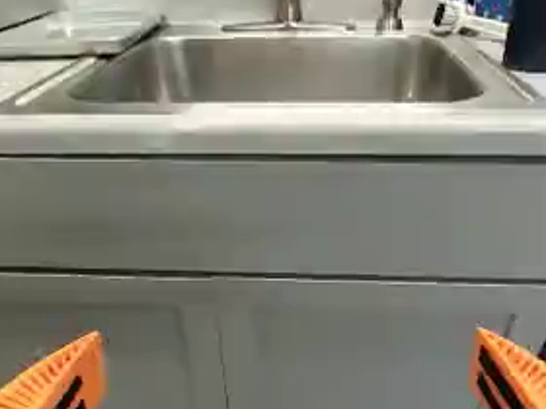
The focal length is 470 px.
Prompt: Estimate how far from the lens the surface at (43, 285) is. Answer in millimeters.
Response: The depth is 601 mm.

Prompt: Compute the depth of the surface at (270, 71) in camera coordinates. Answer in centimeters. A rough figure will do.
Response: The camera is 92 cm from the surface at (270, 71).

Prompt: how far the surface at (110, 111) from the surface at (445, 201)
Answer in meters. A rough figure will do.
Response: Roughly 0.39 m in a straight line.

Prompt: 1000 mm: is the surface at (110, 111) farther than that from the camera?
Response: No

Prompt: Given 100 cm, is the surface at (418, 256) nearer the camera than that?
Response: Yes

